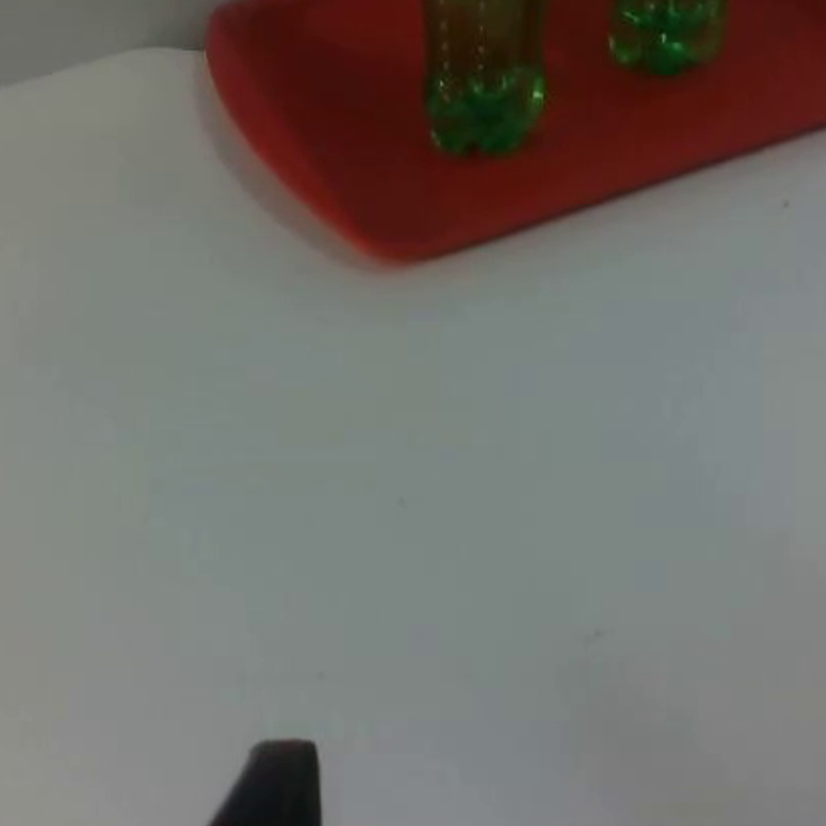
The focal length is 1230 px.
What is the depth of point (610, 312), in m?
0.57
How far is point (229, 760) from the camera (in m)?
0.44
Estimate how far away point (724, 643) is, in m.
0.46
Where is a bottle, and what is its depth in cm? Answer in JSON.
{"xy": [485, 23], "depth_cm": 59.1}
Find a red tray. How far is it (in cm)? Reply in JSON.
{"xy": [318, 59], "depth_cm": 71.4}
